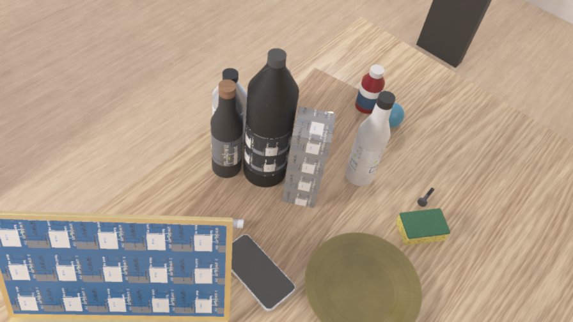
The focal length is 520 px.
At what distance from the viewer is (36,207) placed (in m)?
1.89

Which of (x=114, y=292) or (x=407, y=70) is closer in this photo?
(x=114, y=292)

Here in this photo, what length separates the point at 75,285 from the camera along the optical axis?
797mm

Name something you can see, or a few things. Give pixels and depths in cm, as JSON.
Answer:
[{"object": "plate", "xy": [362, 281], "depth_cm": 93.4}, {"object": "sponge", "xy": [423, 226], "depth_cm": 98.3}, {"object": "bottle", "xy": [270, 121], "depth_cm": 88.0}]

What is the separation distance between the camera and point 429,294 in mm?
936

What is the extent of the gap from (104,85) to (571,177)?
1856 mm

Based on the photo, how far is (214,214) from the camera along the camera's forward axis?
99.1 centimetres

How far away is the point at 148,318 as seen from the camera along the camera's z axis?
847 millimetres

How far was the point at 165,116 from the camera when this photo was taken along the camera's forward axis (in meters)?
2.20

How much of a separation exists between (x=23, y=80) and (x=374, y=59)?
165.3cm

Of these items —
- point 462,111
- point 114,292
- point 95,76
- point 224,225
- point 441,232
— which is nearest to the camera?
point 224,225

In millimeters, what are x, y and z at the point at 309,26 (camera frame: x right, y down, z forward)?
(116, -687, 2650)

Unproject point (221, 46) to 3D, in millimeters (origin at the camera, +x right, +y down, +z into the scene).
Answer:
(-312, -548, 2494)

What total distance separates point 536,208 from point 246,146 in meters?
0.61

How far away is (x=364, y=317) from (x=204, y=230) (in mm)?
336

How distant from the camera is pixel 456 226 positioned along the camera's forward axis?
3.373 ft

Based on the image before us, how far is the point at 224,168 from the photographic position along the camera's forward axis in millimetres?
1017

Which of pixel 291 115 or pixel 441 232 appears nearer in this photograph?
pixel 291 115
